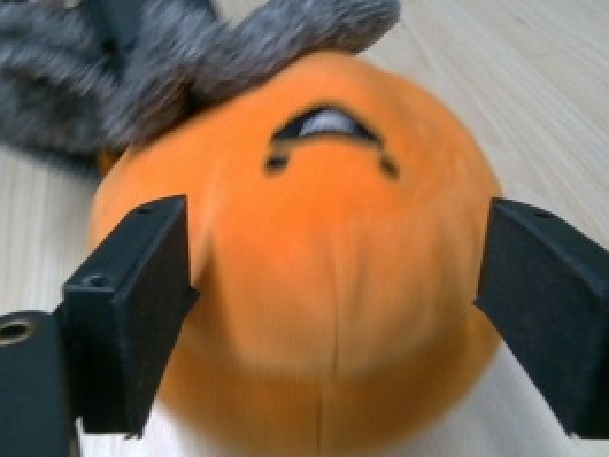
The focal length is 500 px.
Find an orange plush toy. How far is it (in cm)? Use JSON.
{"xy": [329, 171], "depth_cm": 13.0}
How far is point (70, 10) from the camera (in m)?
0.160
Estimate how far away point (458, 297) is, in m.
0.119
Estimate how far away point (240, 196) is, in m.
0.112
